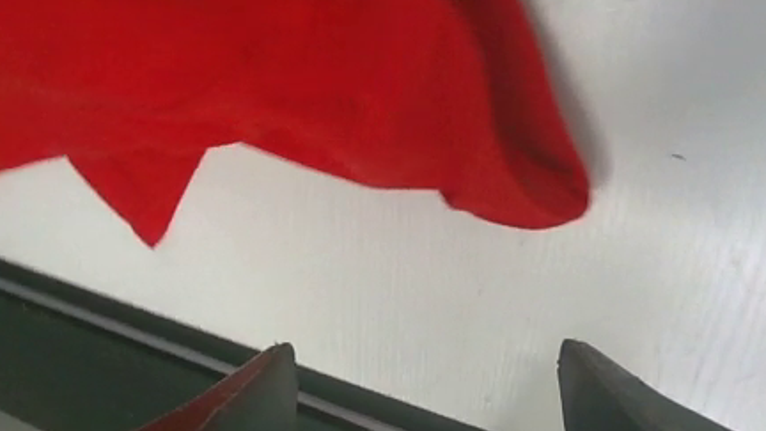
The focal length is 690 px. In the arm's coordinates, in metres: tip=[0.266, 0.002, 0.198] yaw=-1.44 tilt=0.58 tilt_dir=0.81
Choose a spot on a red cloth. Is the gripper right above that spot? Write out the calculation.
Red cloth: pixel (121, 9)
Spot straight below the gripper: (594, 148)
Gap right in the picture: about -0.239 m
Gap up in the picture: about 0.056 m
Picture right, in the arm's axes = (cos(yaw), sin(yaw)) = (cos(-1.44), sin(-1.44)) = (0.130, -0.991)
Picture up, in the arm's axes = (-sin(yaw), cos(yaw)) = (0.991, 0.130)
Move = gap right * picture right + gap up * picture up = -0.239 * (0.130, -0.991) + 0.056 * (0.991, 0.130) = (0.024, 0.244) m
Target = tip + move = (0.266, 0.002) + (0.024, 0.244) = (0.290, 0.246) m
Length of the move = sqrt(0.024^2 + 0.244^2) = 0.245 m
Lined up (within 0.02 m)? 0.245 >= 0.02, so no
